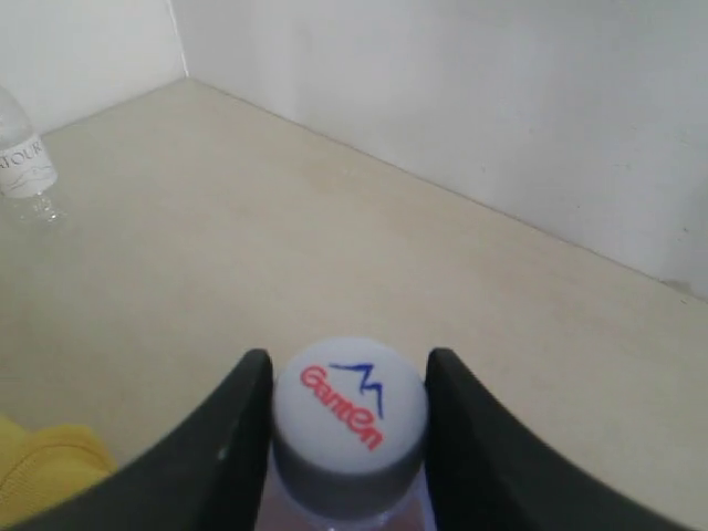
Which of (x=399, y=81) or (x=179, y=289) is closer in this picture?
(x=179, y=289)

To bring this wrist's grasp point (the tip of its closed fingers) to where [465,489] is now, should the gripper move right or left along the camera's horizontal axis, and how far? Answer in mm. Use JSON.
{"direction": "right", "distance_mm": 18}

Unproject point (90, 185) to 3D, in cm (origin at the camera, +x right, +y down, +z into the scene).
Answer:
(-36.4, -8.1, 76.3)

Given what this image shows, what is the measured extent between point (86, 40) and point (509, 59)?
644mm

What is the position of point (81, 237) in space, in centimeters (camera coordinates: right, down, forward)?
(-33.0, -0.8, 66.9)

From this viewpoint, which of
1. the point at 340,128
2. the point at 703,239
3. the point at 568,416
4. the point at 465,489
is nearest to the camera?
the point at 465,489

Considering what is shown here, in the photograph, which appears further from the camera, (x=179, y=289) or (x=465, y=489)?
(x=179, y=289)

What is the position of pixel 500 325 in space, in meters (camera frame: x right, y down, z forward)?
(0.147, 0.081, 0.541)

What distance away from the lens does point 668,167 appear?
0.519m

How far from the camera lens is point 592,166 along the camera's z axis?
573 mm

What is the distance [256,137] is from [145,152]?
0.550 feet

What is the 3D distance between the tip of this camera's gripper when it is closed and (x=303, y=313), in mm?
443

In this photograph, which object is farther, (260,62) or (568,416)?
(260,62)

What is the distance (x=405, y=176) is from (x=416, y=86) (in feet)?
0.436

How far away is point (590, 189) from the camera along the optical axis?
588 millimetres

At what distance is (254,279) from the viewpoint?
601mm

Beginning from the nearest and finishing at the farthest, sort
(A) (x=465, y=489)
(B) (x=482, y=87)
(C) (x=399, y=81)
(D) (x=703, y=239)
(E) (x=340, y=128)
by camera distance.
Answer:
(A) (x=465, y=489) < (D) (x=703, y=239) < (B) (x=482, y=87) < (C) (x=399, y=81) < (E) (x=340, y=128)

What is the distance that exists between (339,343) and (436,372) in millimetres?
23

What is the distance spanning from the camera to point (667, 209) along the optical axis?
21.33 inches

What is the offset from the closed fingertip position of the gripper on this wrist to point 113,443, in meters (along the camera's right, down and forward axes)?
(-0.194, 0.130, 0.327)

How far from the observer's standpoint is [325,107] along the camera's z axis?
812 millimetres

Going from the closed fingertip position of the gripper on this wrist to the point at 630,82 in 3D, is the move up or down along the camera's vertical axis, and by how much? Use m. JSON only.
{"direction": "up", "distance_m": 0.179}

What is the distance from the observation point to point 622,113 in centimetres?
52.3

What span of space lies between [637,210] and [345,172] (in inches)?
14.84

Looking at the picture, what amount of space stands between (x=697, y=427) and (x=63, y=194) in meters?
0.768

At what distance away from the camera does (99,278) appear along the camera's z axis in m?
0.607

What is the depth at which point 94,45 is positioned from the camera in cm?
85.8
